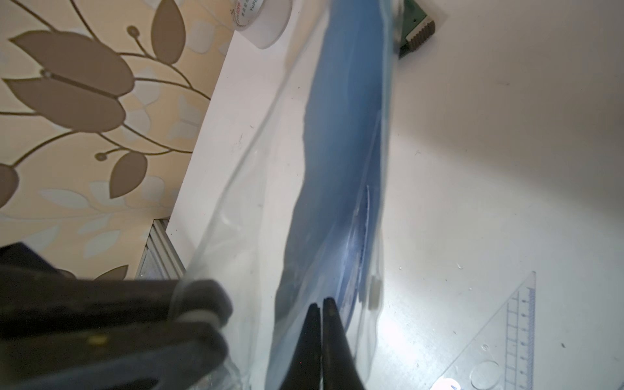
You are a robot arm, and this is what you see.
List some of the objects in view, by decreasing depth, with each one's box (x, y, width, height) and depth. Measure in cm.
- clear tape roll: [234, 0, 58, 49]; 33.7 cm
- transparent triangle ruler: [431, 272, 105, 118]; 17.5 cm

